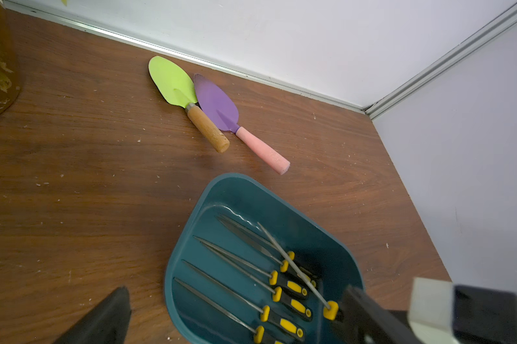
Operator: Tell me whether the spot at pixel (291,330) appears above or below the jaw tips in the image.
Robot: In the image, the spot at pixel (291,330) is below the jaw tips.
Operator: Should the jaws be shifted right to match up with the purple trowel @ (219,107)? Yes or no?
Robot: No
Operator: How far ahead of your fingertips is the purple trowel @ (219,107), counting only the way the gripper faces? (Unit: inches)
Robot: The purple trowel @ (219,107): 12.7 in.
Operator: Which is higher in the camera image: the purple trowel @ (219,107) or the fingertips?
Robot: In the camera image, the purple trowel @ (219,107) appears higher than the fingertips.
